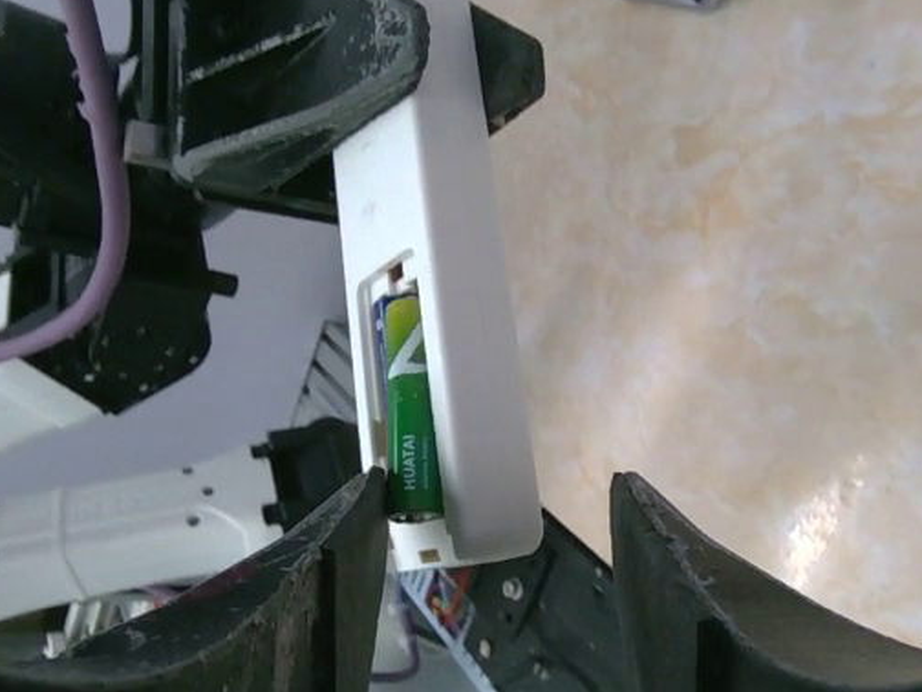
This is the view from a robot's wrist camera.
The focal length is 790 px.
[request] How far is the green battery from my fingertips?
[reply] 26 millimeters
